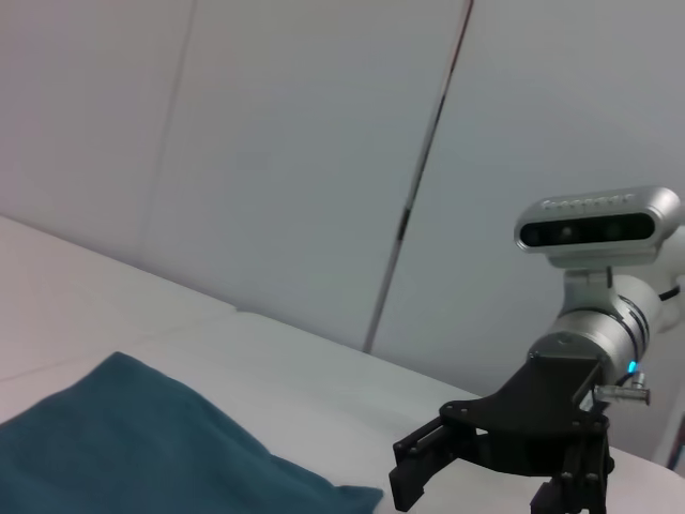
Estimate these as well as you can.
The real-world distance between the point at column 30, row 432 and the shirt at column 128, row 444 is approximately 6.8 centimeters.
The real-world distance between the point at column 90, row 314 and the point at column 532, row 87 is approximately 57.6 centimeters.
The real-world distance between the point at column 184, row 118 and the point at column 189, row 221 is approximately 14.7 centimeters.
